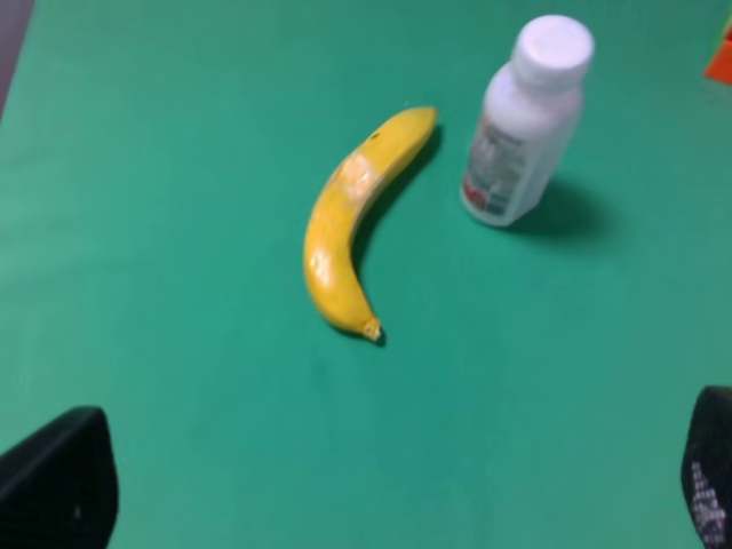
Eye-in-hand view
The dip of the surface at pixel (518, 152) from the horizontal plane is 87 deg.
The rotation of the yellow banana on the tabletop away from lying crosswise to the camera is 76 deg.
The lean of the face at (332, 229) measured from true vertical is 87 deg.
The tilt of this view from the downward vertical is 27 deg.
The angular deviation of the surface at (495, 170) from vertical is 0 deg.
